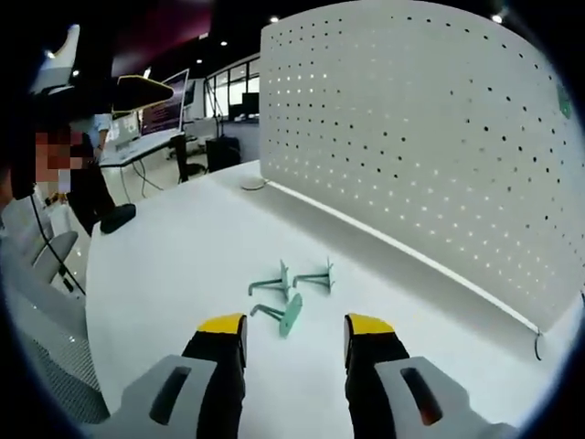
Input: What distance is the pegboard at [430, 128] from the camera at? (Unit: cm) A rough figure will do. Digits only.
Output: 16
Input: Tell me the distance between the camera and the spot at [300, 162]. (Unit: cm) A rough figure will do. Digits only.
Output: 34
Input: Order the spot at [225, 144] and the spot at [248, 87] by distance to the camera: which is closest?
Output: spot at [225, 144]
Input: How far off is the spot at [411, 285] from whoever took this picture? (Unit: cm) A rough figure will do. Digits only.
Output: 20
